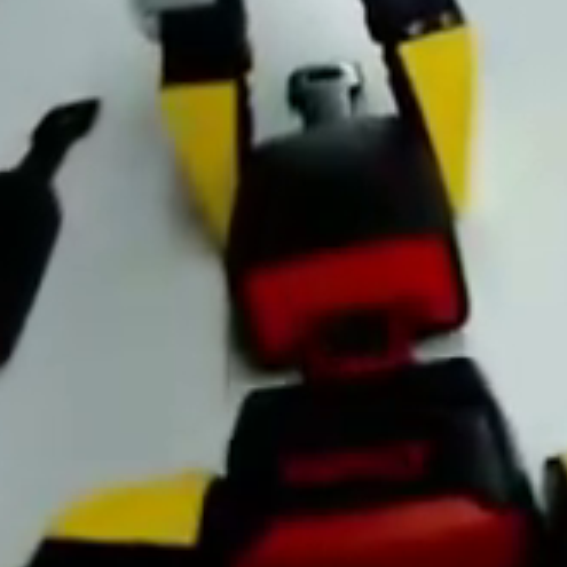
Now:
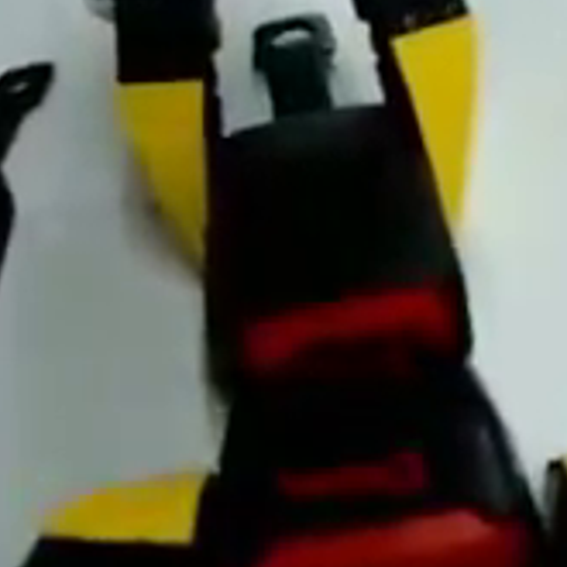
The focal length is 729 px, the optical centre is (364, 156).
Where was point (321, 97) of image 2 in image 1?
[343, 116]
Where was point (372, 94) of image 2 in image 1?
[387, 108]
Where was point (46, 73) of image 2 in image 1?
[92, 108]
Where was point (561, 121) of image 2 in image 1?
out of view
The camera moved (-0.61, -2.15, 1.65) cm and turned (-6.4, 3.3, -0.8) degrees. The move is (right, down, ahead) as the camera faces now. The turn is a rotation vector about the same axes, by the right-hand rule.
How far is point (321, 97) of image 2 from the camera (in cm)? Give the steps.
In image 1: (343, 116)
Lens distortion: small
With the camera's turn undone = (343, 116) rotated by (6.4, -3.3, 0.8) degrees = (301, 33)
Disparity in y = 33 - 97 = -64 px
Pixels from centre = 33 - 156 = -123 px
Depth = (focal length * move down - pixels from centre * move ahead) / disparity = (729 * (-2.15) - (-123) * 1.65) / (-64) = (-1567.35 - (-202.95)) / (-64) = -1364.4 / (-64) = 21.3 cm
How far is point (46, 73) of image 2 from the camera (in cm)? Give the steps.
In image 1: (92, 108)
Lens distortion: too large to triangulate
Depth ≈ 26.1 cm
